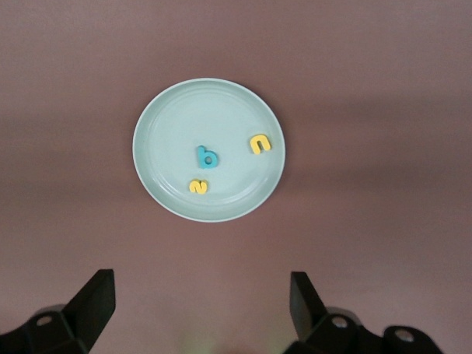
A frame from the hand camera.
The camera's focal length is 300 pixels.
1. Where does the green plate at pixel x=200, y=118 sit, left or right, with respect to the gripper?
Left.
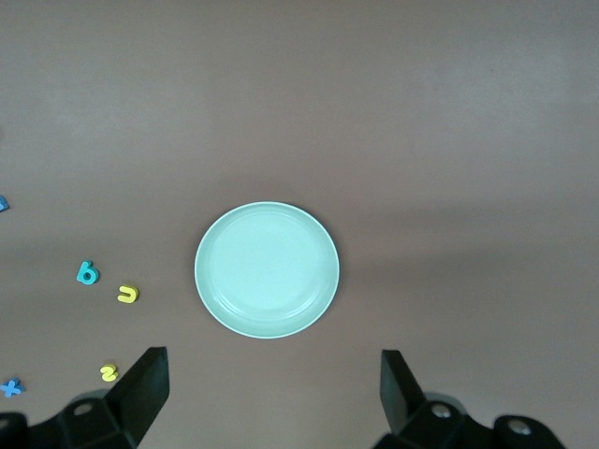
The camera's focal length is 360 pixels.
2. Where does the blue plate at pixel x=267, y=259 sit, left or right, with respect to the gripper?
Left.
